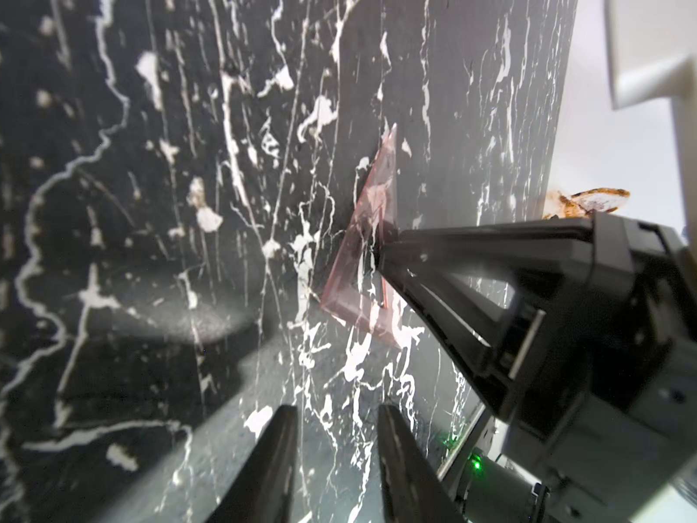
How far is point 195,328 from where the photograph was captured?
8.5 cm

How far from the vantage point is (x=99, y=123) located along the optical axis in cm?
6.1

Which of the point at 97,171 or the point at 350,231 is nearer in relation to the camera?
the point at 97,171

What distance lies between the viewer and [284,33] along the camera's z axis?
0.293ft

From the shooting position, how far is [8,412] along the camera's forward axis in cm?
5.9

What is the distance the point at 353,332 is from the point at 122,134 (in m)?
0.113

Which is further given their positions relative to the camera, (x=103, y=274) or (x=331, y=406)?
(x=331, y=406)

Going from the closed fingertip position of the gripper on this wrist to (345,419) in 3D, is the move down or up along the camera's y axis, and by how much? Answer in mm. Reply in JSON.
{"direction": "down", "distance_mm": 28}

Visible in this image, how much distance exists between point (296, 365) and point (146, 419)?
0.173 feet

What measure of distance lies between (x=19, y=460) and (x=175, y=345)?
35mm

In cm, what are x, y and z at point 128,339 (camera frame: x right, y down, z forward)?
(-5.6, 1.9, 7.3)

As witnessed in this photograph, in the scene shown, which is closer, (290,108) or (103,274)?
(103,274)

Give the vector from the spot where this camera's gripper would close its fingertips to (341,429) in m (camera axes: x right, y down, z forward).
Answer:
(-0.001, 0.032, 0.056)

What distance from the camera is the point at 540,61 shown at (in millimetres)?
301

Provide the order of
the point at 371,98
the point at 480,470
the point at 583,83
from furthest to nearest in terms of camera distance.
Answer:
the point at 583,83 → the point at 480,470 → the point at 371,98

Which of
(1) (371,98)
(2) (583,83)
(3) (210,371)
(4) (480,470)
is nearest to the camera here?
(3) (210,371)

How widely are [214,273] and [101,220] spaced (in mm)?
30

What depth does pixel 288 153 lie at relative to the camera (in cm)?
9.8

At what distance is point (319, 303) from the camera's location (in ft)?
0.403

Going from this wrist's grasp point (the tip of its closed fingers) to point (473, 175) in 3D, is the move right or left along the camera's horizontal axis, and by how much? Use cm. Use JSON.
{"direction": "right", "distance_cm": 9.7}

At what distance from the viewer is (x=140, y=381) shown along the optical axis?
7.7 centimetres

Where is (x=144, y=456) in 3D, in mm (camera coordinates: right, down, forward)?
(-58, 51, 81)

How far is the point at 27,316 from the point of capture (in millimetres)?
59

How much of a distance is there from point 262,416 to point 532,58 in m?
0.354

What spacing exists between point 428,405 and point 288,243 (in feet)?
0.631

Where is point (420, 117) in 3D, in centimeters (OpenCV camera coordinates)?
(3.8, -7.1, 15.4)

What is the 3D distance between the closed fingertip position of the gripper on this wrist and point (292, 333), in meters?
0.035
